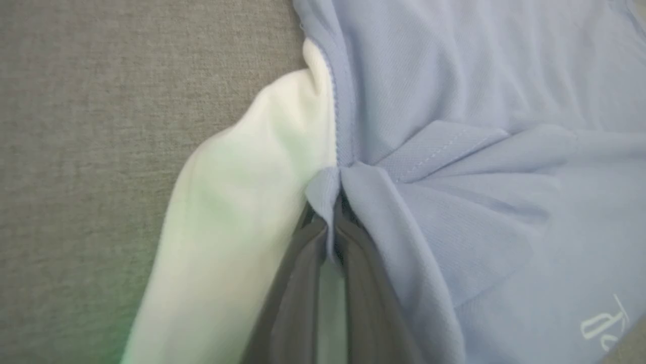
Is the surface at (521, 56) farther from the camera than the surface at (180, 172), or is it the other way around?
The surface at (521, 56)
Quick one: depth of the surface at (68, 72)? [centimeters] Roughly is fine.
~8 cm
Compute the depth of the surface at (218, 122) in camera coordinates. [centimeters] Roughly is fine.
~8 cm
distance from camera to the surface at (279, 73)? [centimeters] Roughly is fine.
~10 cm
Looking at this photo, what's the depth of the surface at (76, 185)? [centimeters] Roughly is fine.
~7 cm
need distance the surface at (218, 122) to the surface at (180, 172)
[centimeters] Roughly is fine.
~2 cm
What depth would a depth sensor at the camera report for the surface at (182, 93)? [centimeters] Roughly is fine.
~8 cm
